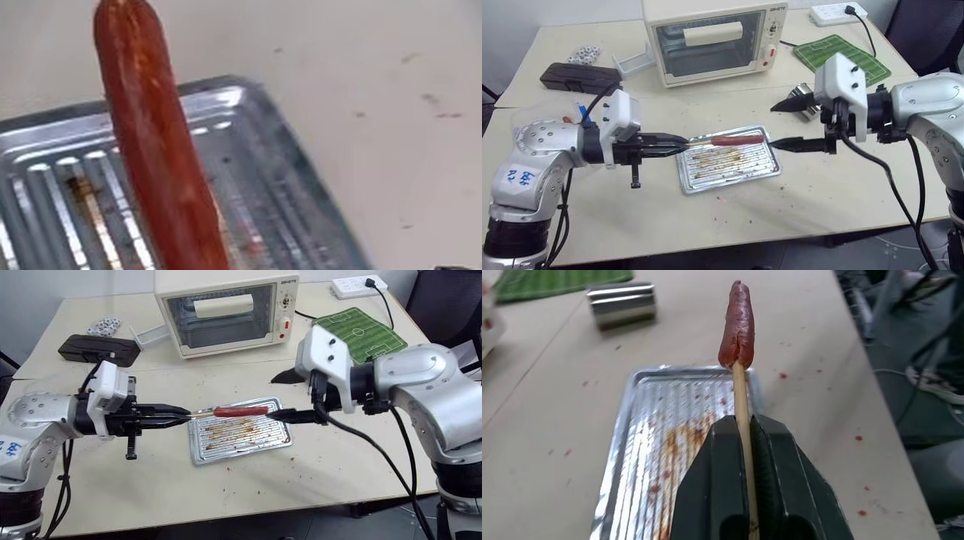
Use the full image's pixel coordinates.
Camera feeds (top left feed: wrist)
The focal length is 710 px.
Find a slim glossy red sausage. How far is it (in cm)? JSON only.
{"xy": [169, 210], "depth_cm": 18.0}
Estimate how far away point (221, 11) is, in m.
0.370
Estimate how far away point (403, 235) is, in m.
0.321
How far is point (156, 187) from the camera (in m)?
0.181
